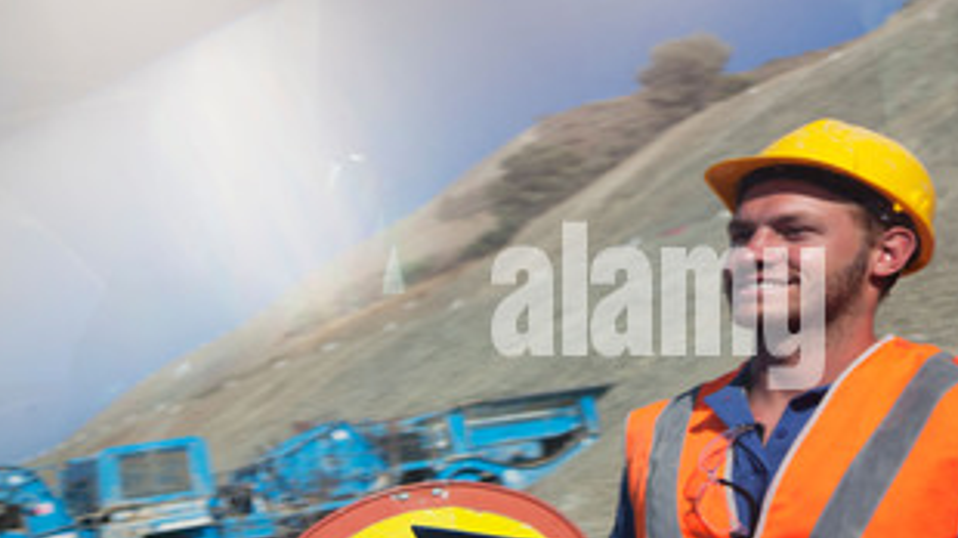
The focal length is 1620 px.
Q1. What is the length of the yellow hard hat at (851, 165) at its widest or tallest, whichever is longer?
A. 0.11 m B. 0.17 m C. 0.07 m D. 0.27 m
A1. D.

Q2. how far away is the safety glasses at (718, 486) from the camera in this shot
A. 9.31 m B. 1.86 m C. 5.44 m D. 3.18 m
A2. B.

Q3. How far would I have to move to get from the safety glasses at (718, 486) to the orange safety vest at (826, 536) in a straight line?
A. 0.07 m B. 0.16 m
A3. B.

